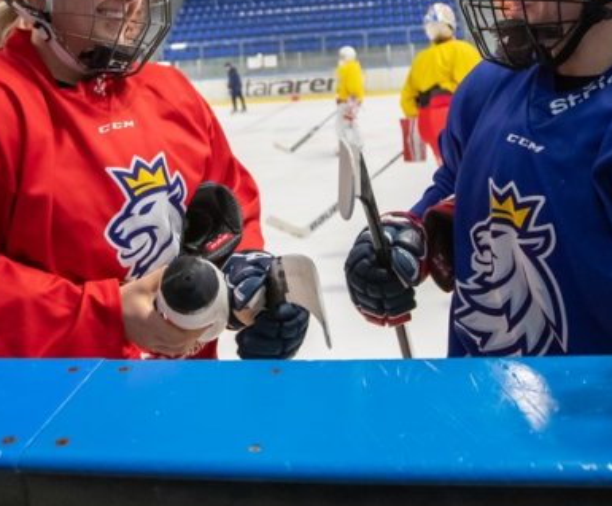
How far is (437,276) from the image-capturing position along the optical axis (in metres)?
1.31

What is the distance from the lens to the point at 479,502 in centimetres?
53

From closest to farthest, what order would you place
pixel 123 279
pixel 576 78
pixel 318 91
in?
pixel 576 78 < pixel 123 279 < pixel 318 91

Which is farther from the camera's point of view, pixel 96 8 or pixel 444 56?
pixel 444 56

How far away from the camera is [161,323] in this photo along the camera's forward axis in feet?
3.32

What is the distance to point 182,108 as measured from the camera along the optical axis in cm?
138

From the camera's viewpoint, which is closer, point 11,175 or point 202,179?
point 11,175

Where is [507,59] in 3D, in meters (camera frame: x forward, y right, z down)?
(1.04, 0.28, -0.27)

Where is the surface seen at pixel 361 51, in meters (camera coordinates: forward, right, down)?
(12.37, 0.91, -3.30)

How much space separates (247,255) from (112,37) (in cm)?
41

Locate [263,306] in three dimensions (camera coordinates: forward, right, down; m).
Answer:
(1.16, -0.07, 0.08)

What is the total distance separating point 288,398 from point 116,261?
642mm

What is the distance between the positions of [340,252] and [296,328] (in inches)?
102

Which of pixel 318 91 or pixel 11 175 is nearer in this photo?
pixel 11 175

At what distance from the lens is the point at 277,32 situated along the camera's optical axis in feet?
51.7

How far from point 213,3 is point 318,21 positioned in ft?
9.65

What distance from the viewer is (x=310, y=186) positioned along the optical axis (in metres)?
5.49

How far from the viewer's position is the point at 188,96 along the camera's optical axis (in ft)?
4.67

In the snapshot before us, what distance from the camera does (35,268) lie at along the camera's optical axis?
112 cm

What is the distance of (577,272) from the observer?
96cm

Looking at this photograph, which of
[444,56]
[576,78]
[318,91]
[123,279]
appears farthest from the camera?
[318,91]

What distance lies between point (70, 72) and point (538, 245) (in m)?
0.76

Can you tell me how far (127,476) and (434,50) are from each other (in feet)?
15.8
